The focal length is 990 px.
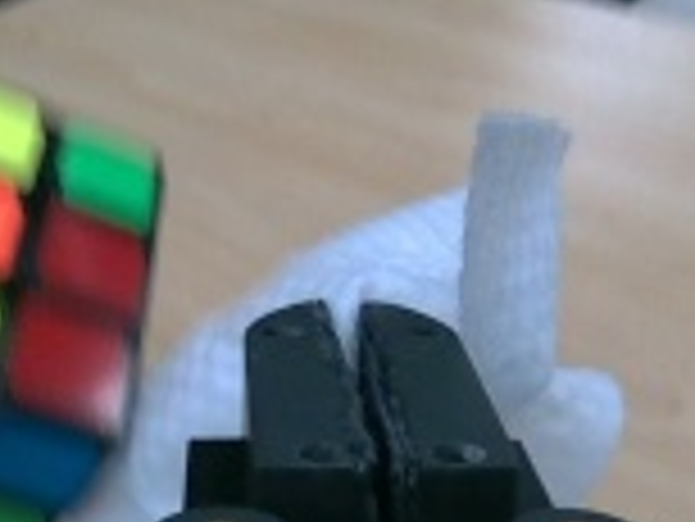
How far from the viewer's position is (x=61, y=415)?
122mm

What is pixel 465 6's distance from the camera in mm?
525

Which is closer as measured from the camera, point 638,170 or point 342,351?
point 342,351

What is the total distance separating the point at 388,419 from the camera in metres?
0.09

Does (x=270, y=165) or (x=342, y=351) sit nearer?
(x=342, y=351)

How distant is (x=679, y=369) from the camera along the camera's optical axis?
12.21 inches

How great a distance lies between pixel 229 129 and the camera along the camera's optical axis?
0.43 metres

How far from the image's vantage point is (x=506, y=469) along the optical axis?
7.6 cm

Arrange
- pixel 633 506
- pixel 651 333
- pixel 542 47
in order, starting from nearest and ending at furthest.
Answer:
pixel 633 506
pixel 651 333
pixel 542 47

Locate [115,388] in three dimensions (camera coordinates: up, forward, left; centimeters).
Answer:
(-1.7, 12.7, 3.0)

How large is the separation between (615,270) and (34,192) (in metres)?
0.25

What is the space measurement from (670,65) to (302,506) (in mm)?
432

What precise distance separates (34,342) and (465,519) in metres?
0.07

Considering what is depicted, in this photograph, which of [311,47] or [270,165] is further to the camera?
[311,47]

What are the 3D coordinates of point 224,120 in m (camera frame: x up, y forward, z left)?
(0.062, 0.437, 0.055)

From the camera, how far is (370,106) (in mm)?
444

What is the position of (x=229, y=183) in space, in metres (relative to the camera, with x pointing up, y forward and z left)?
(0.031, 0.397, 0.048)

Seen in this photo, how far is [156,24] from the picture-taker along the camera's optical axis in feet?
1.70

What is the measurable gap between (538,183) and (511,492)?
6.4 centimetres

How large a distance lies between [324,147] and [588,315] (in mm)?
139

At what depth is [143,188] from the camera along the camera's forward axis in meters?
0.16

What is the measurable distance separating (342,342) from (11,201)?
57 millimetres

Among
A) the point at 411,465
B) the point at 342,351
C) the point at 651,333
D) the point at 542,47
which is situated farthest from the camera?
the point at 542,47
